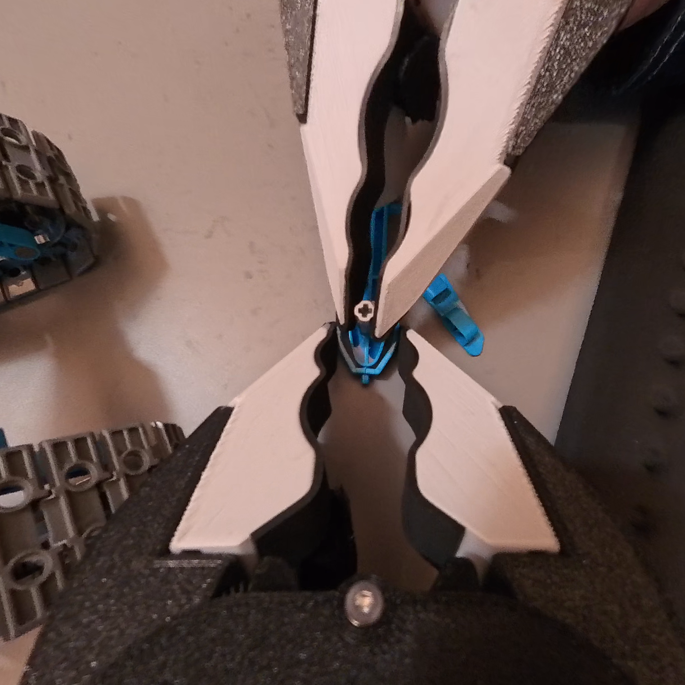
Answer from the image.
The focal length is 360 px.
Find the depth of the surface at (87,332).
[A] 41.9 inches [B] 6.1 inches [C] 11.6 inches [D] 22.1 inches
B
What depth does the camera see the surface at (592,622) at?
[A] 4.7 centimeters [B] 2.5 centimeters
A
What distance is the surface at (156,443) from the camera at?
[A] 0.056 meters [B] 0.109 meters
B
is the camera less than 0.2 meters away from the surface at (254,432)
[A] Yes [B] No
A
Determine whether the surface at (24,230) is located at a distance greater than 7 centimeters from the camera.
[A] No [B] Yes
B
